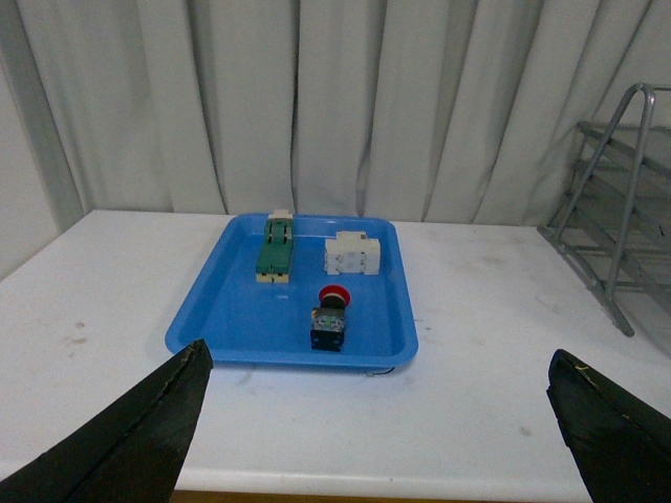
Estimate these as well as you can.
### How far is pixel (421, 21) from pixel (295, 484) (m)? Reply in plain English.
The Euclidean distance from pixel (421, 21) to pixel (295, 484) measures 0.566 m.

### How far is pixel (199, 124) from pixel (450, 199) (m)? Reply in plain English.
The Euclidean distance from pixel (199, 124) to pixel (450, 199) measures 0.425 m.

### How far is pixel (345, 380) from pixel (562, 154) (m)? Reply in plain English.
The Euclidean distance from pixel (345, 380) to pixel (562, 154) measures 0.508 m.

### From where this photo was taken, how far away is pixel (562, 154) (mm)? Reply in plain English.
Pixel (562, 154) has a depth from the camera of 658 mm.

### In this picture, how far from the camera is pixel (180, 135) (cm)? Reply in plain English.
The estimated depth of pixel (180, 135) from the camera is 65.8 cm.

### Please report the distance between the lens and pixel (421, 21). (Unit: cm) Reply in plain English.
Along the camera's viewing axis, pixel (421, 21) is 55.5 cm out.

